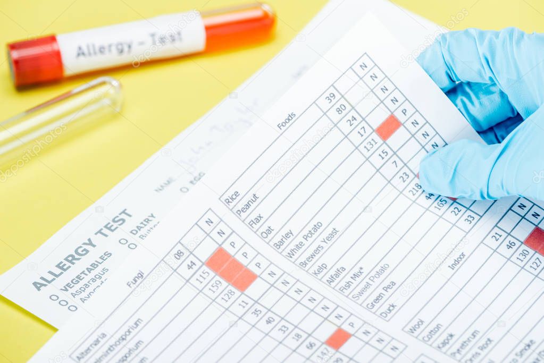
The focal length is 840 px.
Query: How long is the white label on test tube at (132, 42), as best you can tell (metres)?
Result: 0.053 m.
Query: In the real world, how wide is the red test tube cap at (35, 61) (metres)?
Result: 0.015 m.
